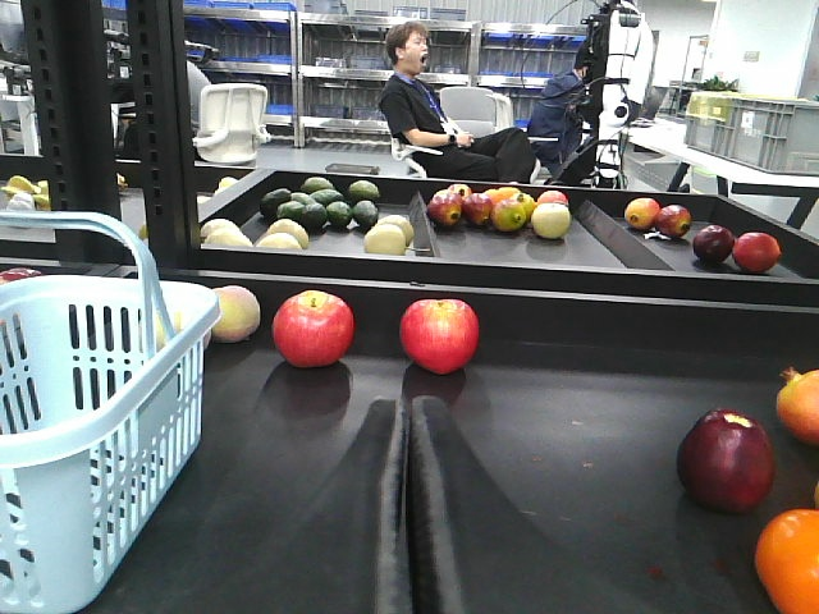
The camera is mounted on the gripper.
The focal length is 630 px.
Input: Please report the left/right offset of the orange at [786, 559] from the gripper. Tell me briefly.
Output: Probably 264 millimetres right.
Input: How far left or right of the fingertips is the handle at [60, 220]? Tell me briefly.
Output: Close to 233 millimetres left.
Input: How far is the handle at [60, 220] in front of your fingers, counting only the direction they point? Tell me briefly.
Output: 326 millimetres ahead.
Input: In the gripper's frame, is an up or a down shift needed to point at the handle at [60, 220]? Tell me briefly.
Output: The gripper should go down.
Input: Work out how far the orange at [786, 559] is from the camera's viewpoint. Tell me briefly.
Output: Approximately 438 millimetres.
